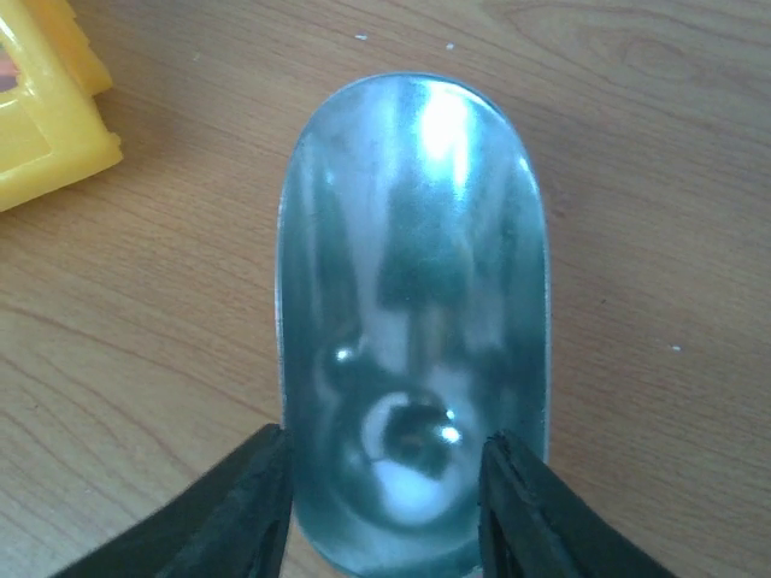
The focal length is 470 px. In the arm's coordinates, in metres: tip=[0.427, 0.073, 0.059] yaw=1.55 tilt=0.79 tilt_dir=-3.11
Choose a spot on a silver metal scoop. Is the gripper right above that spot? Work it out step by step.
Silver metal scoop: pixel (416, 302)
Spot straight below the gripper: (393, 455)
Error right in the picture ≈ 0.005 m
Error up in the picture ≈ 0.033 m
Picture right, in the arm's axes = (cos(yaw), sin(yaw)) = (cos(1.55), sin(1.55)) = (0.021, 1.000)
Picture up, in the arm's axes = (-sin(yaw), cos(yaw)) = (-1.000, 0.021)
Move = error right · picture right + error up · picture up = 0.005 · (0.021, 1.000) + 0.033 · (-1.000, 0.021) = (-0.033, 0.006) m
Goal = tip + move = (0.427, 0.073) + (-0.033, 0.006) = (0.394, 0.079) m
Distance to move = √((-0.033)² + 0.006²) = 0.034 m
Lined up (within 0.02 m)? 0.034 ≥ 0.02, so no
